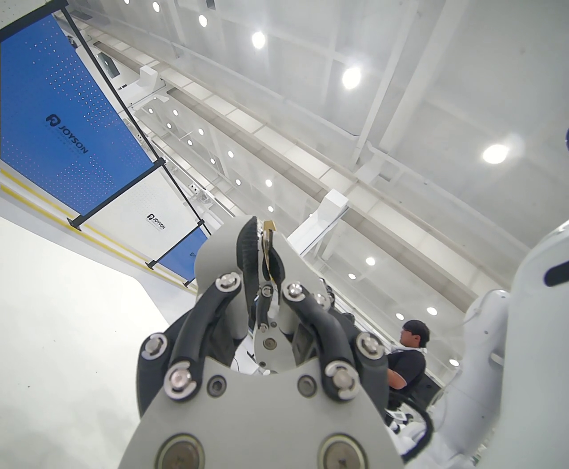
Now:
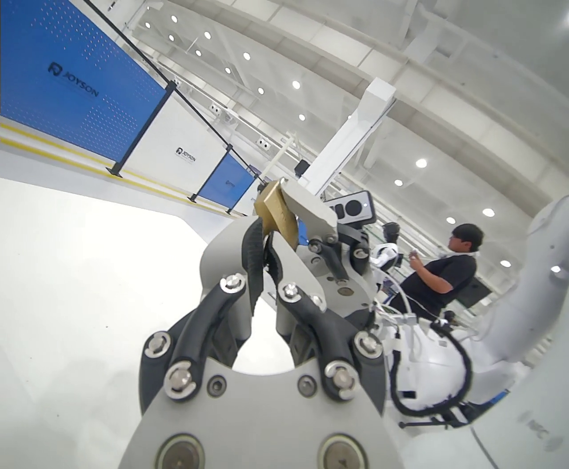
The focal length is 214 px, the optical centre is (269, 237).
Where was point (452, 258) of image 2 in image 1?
[404, 352]
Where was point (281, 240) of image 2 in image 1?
moved
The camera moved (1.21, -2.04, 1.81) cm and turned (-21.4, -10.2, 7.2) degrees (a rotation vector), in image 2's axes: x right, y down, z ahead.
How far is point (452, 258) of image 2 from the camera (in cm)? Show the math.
Same point in image 1: (404, 352)
Lens distortion: too large to triangulate
Estimated depth ≈ 156.5 cm
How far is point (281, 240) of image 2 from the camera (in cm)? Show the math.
Same point in image 1: it moved, so can't triangulate
Estimated depth ≈ 13.2 cm
